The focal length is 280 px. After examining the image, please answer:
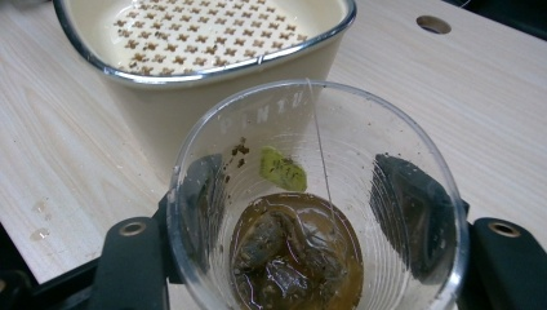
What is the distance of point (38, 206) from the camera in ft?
0.681

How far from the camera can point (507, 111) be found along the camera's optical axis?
30.5 centimetres

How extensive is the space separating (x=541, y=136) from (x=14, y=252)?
0.469m

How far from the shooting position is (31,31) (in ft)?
1.067

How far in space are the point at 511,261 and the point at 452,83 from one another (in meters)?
0.331

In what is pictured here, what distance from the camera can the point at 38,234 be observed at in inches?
7.72

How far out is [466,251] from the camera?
0.210ft

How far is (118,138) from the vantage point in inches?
9.73

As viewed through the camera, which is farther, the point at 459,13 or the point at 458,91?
the point at 459,13

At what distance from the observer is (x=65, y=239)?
0.195 metres

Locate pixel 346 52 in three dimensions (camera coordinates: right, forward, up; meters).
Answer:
(0.092, 0.345, 0.128)

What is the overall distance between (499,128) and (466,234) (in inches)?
11.64

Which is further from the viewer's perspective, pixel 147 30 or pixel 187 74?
pixel 147 30

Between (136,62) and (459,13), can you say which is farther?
(459,13)

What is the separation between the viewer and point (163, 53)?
15.5cm

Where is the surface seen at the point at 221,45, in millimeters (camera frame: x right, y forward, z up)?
(-30, 162, 64)

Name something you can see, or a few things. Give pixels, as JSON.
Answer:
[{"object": "wet tea bag", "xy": [290, 253]}, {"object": "clear plastic cup", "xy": [316, 199]}]

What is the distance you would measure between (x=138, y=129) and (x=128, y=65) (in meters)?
0.035
